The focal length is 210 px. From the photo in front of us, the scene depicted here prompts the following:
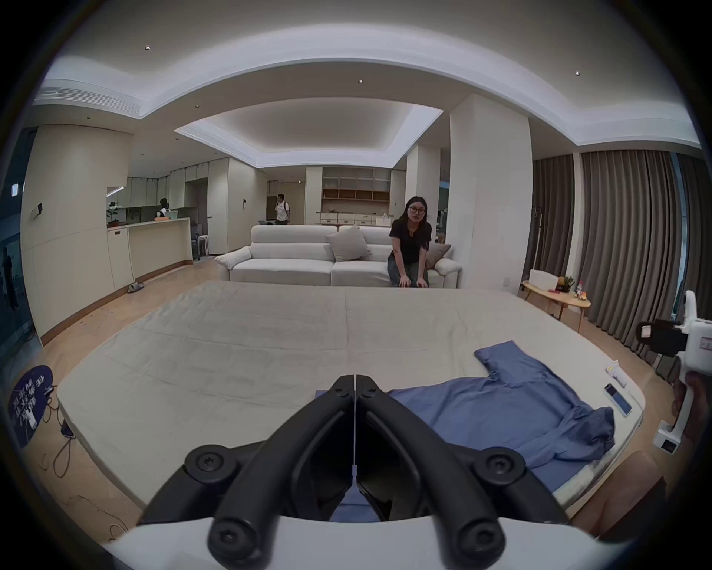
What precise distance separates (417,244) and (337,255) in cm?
77.4

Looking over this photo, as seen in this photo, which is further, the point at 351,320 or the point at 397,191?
the point at 397,191

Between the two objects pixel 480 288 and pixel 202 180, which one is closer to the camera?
pixel 480 288

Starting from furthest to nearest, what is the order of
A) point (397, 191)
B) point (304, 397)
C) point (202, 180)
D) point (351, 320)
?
point (397, 191)
point (202, 180)
point (351, 320)
point (304, 397)

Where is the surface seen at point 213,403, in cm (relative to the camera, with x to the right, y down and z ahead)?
(-23.1, 19.0, 25.4)

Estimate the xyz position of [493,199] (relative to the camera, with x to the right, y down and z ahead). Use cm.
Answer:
(132.9, -84.2, 164.9)

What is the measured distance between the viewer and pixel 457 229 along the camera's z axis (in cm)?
210.9

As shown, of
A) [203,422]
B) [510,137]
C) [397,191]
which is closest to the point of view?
[203,422]

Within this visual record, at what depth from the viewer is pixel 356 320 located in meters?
0.64

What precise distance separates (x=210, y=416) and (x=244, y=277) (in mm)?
1646

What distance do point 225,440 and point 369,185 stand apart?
19.485 ft

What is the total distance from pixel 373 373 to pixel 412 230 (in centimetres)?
154.7

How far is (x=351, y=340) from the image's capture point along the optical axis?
54.7 centimetres

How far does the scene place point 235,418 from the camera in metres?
0.25

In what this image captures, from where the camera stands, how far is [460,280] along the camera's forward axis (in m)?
1.99

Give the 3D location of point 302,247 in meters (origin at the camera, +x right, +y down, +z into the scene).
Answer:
(-0.528, -0.382, 2.013)

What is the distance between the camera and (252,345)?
420 mm

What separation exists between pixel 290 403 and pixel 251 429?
8.8 centimetres

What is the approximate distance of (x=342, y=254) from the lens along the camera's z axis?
2047 millimetres

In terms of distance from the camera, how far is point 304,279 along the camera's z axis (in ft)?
5.62

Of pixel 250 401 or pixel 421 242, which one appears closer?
pixel 250 401

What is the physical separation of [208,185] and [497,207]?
557.0 cm

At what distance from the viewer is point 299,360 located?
1.390 feet
